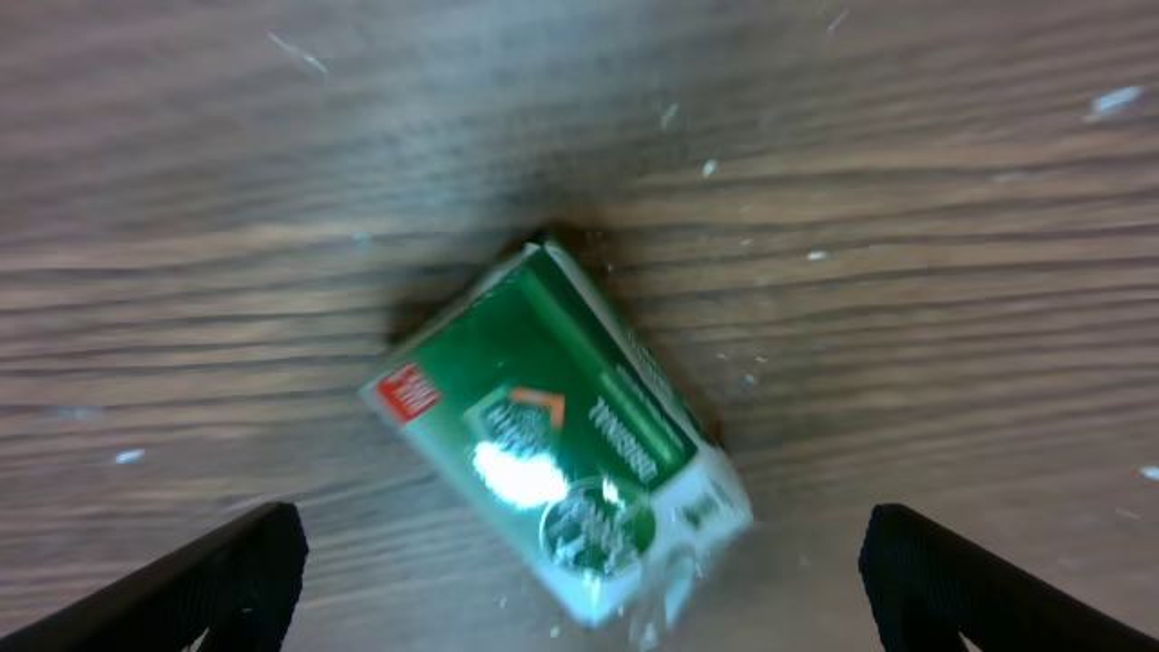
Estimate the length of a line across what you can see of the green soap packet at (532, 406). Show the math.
Real span ≈ 8.0 cm
Edge pixels: (450, 306), (661, 562)
Span in the image = √((661 − 450)² + (562 − 306)²) = 332 px
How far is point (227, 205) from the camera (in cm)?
13.9
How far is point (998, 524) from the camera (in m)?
0.181
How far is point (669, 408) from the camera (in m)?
0.139
